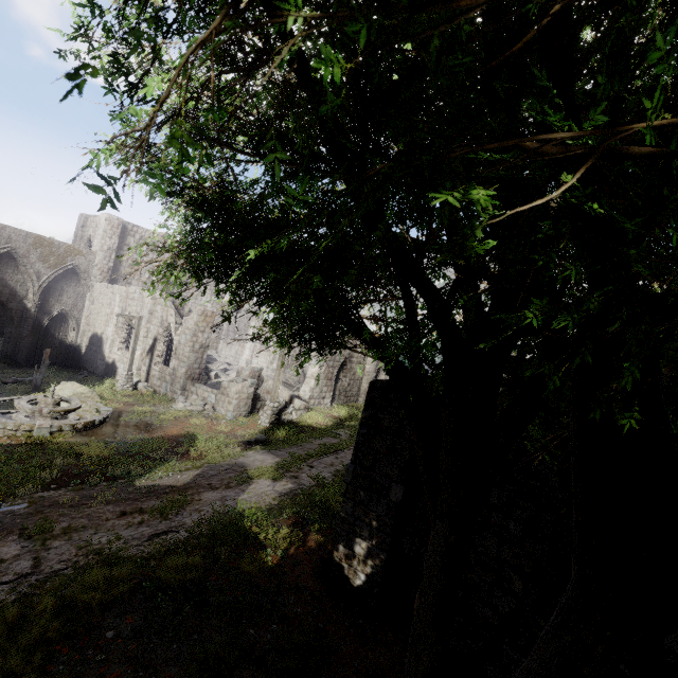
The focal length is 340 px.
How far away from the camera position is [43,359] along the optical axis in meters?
17.3

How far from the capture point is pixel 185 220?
4348mm

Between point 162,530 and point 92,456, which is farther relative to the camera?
point 92,456

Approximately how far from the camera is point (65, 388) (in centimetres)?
1659

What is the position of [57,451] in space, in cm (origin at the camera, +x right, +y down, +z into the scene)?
(-922, 370, 1111)

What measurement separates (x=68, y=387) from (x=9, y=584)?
13166 mm

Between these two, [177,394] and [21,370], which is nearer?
[177,394]

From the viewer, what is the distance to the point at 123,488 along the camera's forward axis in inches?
377

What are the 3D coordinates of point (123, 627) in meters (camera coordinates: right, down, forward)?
(-3.61, 4.84, 5.68)

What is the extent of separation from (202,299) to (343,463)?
2974cm

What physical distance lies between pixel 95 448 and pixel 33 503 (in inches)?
136

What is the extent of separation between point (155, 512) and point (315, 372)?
15827 mm

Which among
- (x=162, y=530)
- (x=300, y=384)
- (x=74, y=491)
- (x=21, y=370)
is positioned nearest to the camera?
(x=162, y=530)

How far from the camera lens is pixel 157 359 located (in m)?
23.1

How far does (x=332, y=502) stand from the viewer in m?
10.9

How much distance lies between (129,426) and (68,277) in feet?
67.3

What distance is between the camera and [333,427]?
2050cm

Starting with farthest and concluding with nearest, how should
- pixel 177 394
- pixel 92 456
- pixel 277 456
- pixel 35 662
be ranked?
pixel 177 394 > pixel 277 456 > pixel 92 456 > pixel 35 662

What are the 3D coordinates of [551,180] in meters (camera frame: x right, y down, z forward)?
(0.69, -0.52, 1.11)

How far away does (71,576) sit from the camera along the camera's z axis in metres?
6.40

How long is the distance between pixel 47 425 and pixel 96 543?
6.95 m

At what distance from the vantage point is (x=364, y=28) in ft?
2.48
